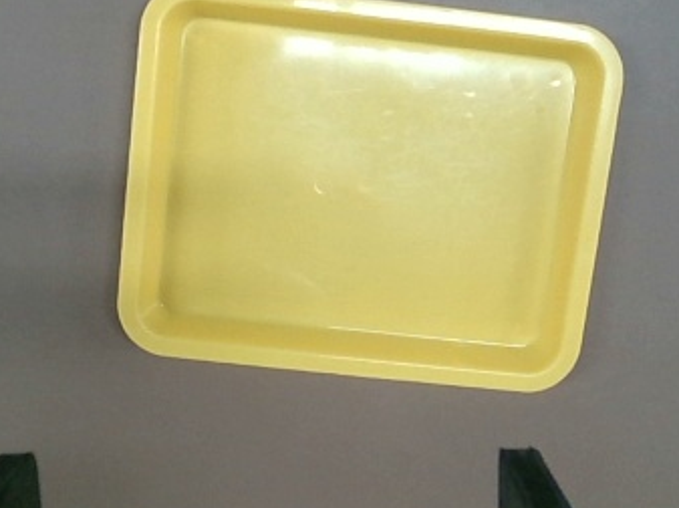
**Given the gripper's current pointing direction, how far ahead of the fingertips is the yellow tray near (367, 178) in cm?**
41.1 cm

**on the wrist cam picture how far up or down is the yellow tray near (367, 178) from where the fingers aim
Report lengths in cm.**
1.4 cm up

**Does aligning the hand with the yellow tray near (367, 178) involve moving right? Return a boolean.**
True

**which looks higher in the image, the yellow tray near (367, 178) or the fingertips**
The yellow tray near (367, 178)

